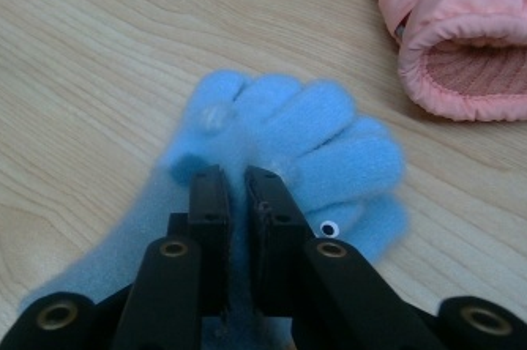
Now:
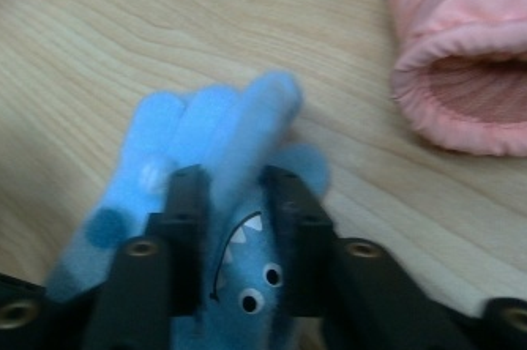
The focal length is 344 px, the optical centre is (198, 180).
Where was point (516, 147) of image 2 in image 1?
[484, 114]
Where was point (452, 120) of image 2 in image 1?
[440, 93]
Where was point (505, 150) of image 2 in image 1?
[476, 116]
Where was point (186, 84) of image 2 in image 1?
[205, 63]
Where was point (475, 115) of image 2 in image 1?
[456, 89]
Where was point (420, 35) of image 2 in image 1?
[427, 22]
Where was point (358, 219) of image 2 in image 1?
hidden
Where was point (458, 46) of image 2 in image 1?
[459, 30]
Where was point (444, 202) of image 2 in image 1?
[432, 158]
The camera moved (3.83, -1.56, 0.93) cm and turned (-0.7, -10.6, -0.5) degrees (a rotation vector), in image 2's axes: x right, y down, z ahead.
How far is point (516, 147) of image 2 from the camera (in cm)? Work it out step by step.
Same point in image 1: (484, 114)
Lens distortion: small
Corrected for the turn = (484, 114) rotated by (0.7, 10.6, 0.5) degrees = (615, 99)
Disparity in x = 615 - 516 = 99 px
Pixels from centre = 615 - 198 = 417 px
Depth = (focal length × move right - pixels from centre × move ahead) / disparity = (344 × 3.83 - 417 × 0.93) / 99 = (1317.52 - 387.81) / 99 = 929.71 / 99 = 9.4 cm
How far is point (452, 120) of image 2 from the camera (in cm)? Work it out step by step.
Same point in image 1: (440, 93)
Lens distortion: small
Corrected for the turn = (440, 93) rotated by (0.7, 10.6, 0.5) degrees = (553, 76)
Disparity in x = 553 - 452 = 101 px
Pixels from centre = 553 - 198 = 355 px
Depth = (focal length × move right - pixels from centre × move ahead) / disparity = (344 × 3.83 - 355 × 0.93) / 101 = (1317.52 - 330.15) / 101 = 987.37 / 101 = 9.8 cm
